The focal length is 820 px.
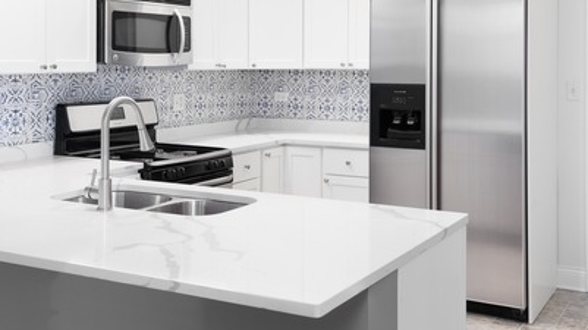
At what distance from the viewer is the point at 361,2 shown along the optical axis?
5.12m

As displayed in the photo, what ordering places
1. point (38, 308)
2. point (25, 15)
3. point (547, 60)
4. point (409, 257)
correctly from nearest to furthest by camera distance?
point (409, 257) < point (38, 308) < point (25, 15) < point (547, 60)

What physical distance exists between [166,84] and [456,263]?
120 inches

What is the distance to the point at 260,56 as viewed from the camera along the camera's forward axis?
531cm

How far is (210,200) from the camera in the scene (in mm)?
2961

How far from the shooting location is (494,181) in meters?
4.39

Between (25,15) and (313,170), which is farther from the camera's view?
(313,170)

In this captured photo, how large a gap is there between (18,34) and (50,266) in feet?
6.43

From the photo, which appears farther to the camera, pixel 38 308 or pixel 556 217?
pixel 556 217

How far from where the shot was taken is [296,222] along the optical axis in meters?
2.47

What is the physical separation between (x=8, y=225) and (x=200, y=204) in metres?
0.76

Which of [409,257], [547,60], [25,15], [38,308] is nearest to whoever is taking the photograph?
[409,257]

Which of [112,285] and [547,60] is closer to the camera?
[112,285]

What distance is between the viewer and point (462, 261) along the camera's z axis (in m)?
2.53

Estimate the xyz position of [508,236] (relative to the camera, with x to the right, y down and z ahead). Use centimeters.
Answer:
(115, 38, 439)

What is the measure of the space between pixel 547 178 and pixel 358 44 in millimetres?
1412

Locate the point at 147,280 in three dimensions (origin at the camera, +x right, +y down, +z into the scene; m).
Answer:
(-0.33, 0.26, 1.83)

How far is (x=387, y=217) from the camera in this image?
2.52 m

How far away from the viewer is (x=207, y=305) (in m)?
2.20

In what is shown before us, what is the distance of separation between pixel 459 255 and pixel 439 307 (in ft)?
0.67

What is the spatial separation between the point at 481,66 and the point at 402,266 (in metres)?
2.52

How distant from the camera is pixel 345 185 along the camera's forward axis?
5049mm

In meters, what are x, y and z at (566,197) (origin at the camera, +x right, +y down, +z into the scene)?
(1.67, 0.20, 5.00)
